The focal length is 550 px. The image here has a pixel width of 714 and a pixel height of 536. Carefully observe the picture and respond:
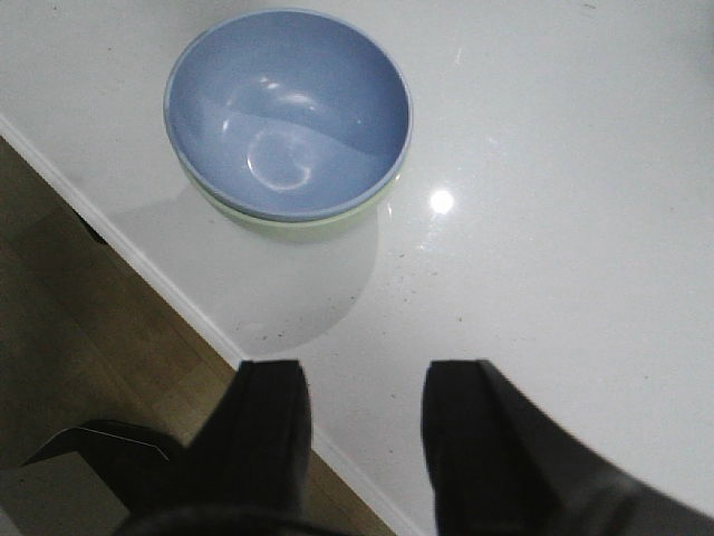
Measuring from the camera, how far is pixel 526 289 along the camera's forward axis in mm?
341

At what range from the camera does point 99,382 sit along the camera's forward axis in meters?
1.04

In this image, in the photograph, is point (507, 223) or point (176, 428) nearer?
point (507, 223)

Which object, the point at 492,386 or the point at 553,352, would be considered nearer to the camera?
the point at 492,386

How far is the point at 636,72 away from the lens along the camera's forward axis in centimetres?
42.8

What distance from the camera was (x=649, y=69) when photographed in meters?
0.43

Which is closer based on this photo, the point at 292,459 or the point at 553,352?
the point at 292,459

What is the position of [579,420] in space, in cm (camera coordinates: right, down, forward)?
(12.6, 9.2, 30.7)

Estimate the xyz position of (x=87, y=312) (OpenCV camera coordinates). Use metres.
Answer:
(-0.529, 0.113, 1.101)

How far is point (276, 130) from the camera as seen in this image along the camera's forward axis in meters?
0.36

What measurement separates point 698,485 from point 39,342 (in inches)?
43.58

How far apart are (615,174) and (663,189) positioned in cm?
3.3

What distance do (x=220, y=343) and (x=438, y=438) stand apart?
0.24m

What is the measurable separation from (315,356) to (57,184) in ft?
0.66

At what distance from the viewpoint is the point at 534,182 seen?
37.7cm

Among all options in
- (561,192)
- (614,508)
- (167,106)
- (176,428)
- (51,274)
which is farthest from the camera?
(51,274)

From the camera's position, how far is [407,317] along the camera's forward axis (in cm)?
32.8

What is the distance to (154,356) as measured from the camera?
1.07 metres

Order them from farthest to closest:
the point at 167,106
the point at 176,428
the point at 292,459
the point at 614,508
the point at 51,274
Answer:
the point at 51,274, the point at 176,428, the point at 167,106, the point at 292,459, the point at 614,508

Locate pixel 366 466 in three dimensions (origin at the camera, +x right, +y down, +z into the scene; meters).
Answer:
(0.007, 0.111, 0.291)

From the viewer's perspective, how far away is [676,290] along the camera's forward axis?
0.35 m

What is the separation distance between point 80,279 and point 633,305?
107.5 cm

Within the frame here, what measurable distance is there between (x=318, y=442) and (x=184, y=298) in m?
0.11
